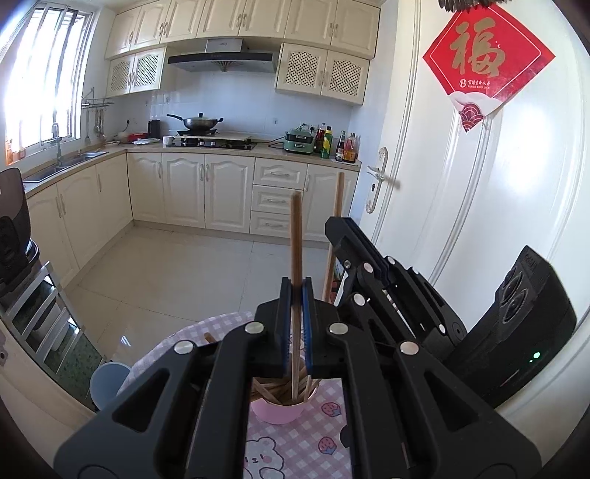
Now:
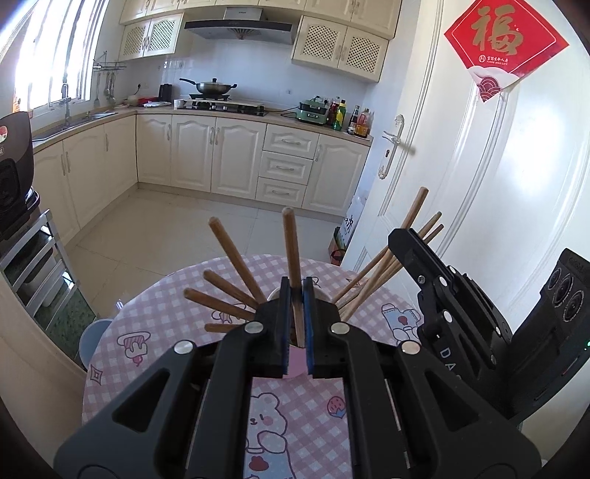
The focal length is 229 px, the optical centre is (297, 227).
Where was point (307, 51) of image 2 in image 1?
[289, 79]
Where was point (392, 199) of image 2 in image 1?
[381, 233]
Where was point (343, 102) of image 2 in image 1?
[329, 129]
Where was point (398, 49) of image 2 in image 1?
[380, 68]
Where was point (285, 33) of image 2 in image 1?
[267, 63]
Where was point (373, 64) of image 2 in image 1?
[356, 87]
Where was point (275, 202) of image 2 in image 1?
[269, 234]
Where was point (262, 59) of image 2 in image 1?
[247, 90]
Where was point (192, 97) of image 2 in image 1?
[180, 133]
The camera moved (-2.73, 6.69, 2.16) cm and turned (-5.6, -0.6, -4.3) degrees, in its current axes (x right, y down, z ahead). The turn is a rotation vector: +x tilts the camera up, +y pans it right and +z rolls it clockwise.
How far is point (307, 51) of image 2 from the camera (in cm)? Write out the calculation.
In image 1: (289, 79)
Lens distortion: too large to triangulate
Depth ≈ 143.5 cm
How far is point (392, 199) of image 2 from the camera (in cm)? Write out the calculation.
In image 1: (381, 233)
Lens distortion: too large to triangulate
Depth ≈ 73.3 cm
